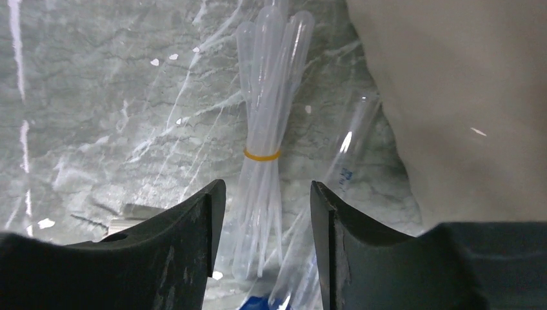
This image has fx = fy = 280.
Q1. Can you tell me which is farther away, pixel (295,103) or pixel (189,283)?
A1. Pixel (295,103)

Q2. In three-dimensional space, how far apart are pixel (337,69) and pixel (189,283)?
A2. 0.140 m

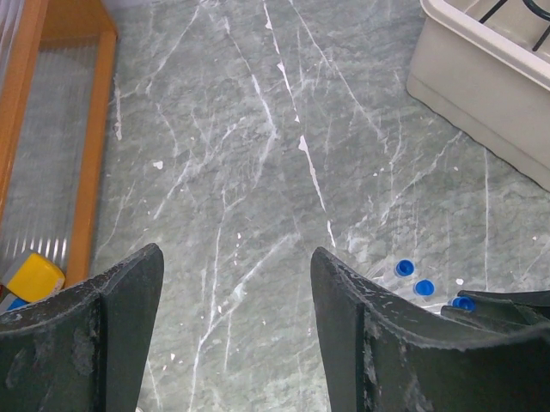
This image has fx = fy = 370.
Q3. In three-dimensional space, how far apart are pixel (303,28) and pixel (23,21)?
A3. 0.340 m

